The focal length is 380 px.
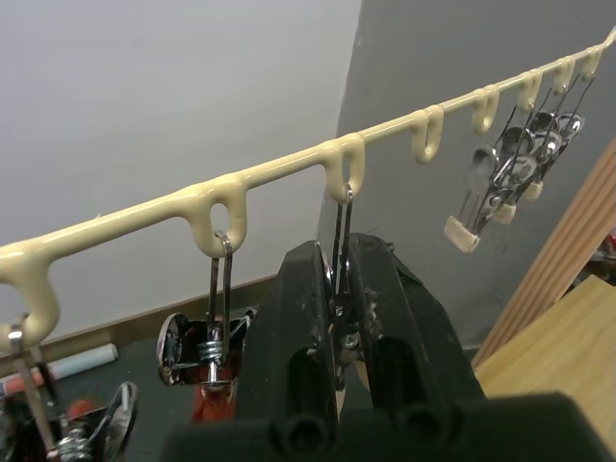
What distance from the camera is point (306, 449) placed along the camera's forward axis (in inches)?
1.82

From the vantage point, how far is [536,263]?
0.455 meters

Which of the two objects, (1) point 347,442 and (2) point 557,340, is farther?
(2) point 557,340

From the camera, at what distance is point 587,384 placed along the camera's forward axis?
1.186 ft

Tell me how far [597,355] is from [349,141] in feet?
1.440

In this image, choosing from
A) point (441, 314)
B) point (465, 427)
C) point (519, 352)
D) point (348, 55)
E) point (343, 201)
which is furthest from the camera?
point (348, 55)

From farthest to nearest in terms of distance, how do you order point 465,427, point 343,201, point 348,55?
point 348,55 > point 343,201 > point 465,427

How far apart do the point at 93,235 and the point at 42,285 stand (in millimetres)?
18

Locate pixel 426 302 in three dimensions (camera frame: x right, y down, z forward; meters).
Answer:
(0.023, 0.014, 0.073)

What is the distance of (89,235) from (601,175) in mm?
457

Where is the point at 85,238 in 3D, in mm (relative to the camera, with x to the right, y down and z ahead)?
(-48, 2, 80)

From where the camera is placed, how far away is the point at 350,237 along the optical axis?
0.099 meters

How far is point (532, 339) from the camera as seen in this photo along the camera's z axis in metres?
0.401

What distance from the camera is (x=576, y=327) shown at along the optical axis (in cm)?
42.1

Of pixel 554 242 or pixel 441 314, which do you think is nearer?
pixel 441 314

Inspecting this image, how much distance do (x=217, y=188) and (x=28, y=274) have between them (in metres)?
0.043

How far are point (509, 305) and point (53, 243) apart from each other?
0.542 meters

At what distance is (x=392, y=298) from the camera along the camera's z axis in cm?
7.1

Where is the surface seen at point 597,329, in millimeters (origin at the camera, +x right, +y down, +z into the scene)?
(325, 113, 424)

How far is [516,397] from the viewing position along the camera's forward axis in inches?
1.91

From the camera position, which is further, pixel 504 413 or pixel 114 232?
pixel 114 232

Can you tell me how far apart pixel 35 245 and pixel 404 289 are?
0.250 ft

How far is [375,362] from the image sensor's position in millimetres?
65
